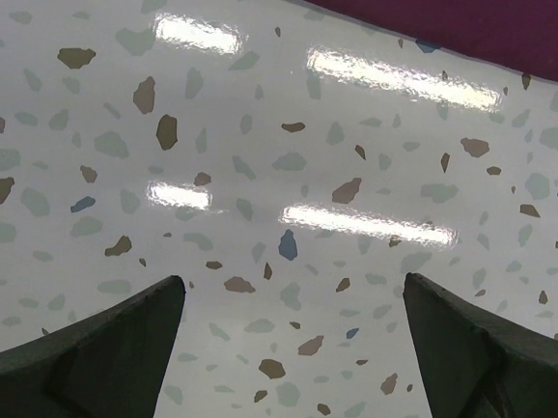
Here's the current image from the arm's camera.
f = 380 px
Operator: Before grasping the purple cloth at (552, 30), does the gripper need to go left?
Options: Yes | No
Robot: No
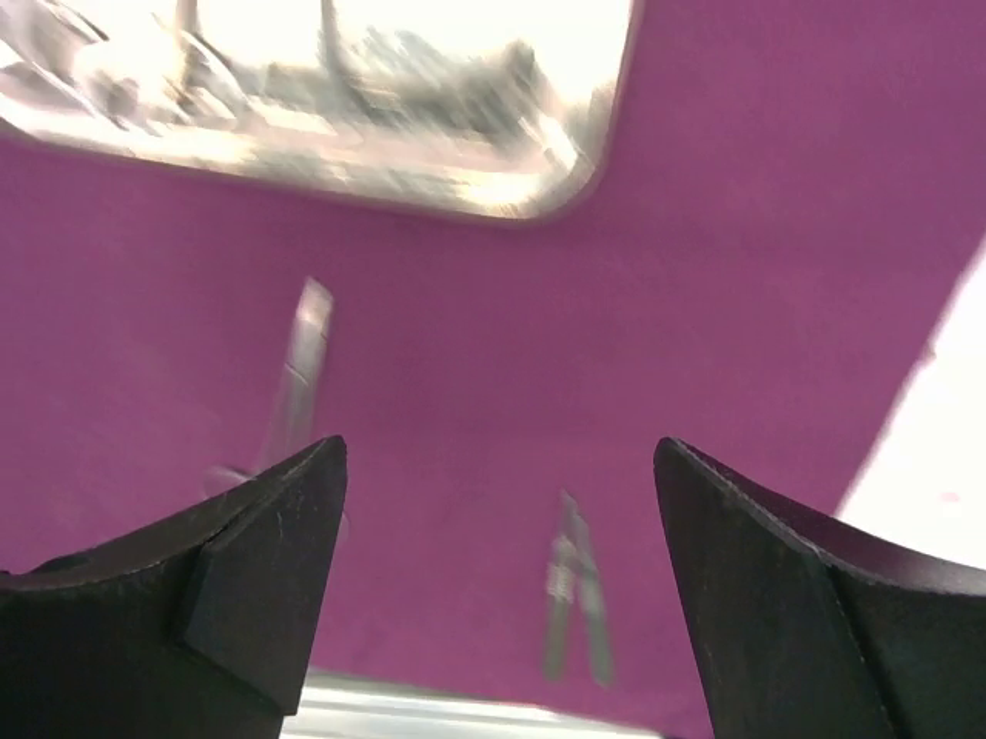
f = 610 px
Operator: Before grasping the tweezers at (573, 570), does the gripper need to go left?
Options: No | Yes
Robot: No
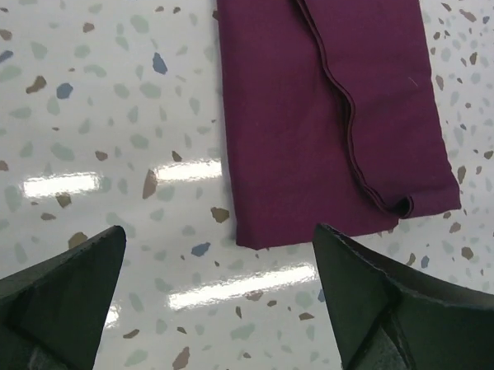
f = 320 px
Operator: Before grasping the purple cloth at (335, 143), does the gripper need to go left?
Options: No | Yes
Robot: No
